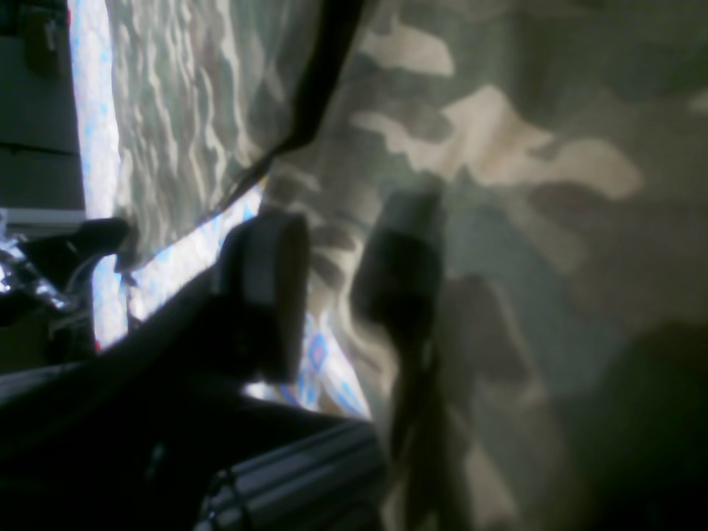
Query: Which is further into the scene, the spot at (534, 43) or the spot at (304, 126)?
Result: spot at (304, 126)
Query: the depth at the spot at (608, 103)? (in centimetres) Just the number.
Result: 7.7
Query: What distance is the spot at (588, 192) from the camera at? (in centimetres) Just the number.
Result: 7.8
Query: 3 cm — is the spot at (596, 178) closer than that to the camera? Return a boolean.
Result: false
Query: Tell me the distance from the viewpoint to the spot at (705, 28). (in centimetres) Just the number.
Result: 6.5
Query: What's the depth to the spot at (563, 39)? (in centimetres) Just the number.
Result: 8.3
